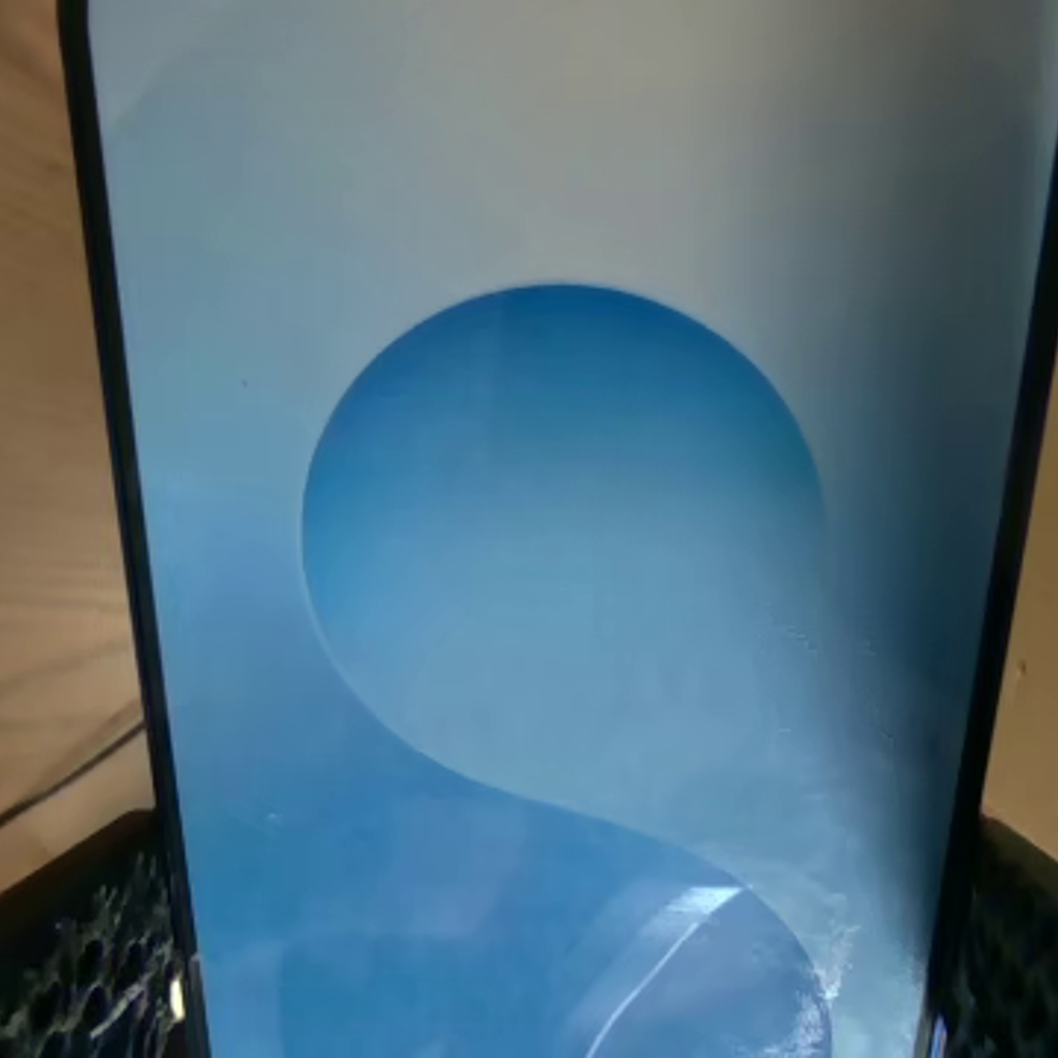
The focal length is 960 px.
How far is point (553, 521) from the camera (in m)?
0.080
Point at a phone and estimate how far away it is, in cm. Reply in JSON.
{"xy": [580, 274], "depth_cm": 7.4}
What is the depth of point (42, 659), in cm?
38.4
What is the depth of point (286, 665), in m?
0.083
